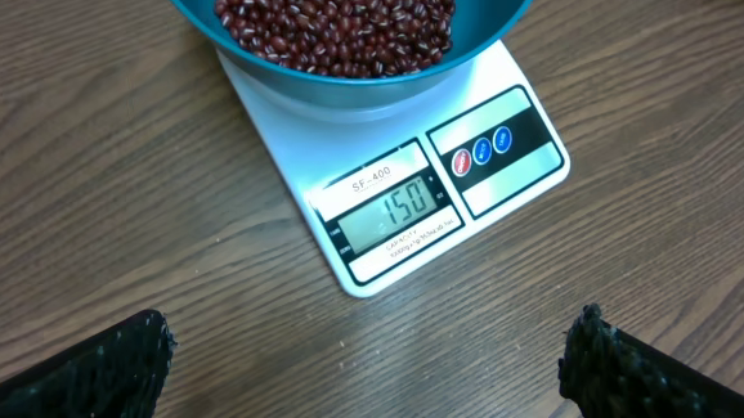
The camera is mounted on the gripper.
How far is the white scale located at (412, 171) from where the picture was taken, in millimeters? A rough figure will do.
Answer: 228 millimeters
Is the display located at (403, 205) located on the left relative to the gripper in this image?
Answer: no
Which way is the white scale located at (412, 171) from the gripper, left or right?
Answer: right
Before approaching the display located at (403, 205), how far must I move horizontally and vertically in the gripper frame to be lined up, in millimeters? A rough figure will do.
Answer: right: 15 millimeters, down: 35 millimeters
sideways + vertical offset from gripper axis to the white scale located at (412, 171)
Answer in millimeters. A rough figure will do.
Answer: right: 21 millimeters, down: 20 millimeters
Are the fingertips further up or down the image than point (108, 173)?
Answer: down
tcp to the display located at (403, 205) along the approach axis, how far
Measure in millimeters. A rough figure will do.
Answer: 128 millimeters
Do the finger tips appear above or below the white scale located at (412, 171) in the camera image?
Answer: below
